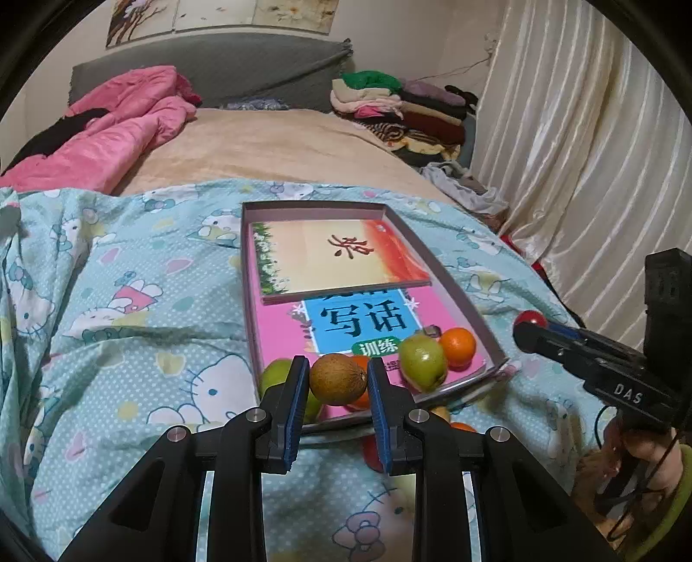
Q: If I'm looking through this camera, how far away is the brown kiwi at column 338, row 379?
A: Roughly 10.8 cm.
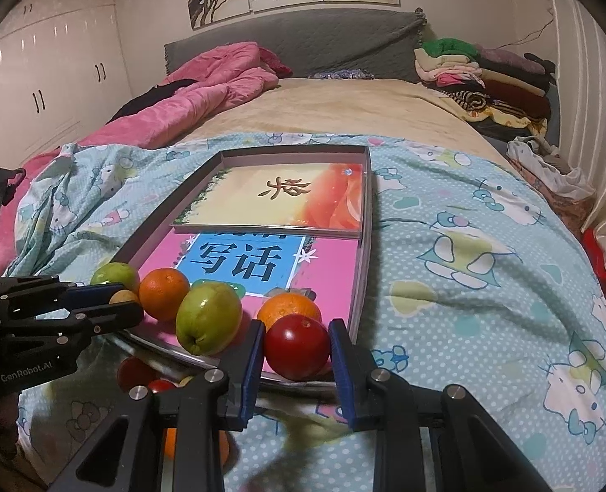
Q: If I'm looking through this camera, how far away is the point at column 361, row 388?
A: Roughly 7.2 cm.
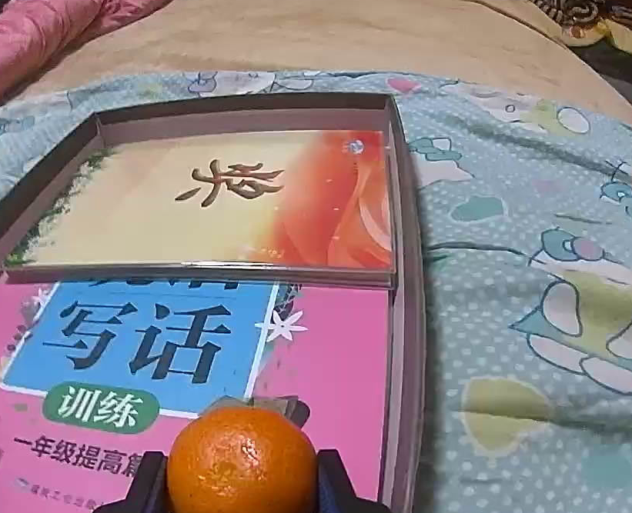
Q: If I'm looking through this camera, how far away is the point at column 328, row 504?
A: Roughly 9.2 cm.
